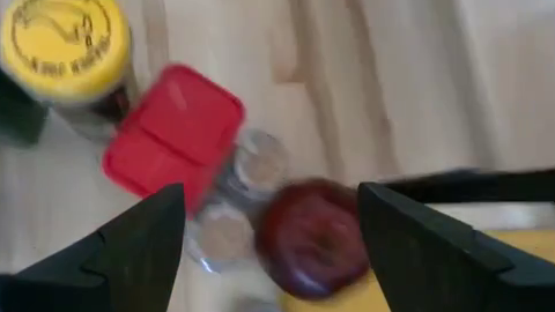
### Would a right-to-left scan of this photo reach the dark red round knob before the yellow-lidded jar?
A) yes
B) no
A

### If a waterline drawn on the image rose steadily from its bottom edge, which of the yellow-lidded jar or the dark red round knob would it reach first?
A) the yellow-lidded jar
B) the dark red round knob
B

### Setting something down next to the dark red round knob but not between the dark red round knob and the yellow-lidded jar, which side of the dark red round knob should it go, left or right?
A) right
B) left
A

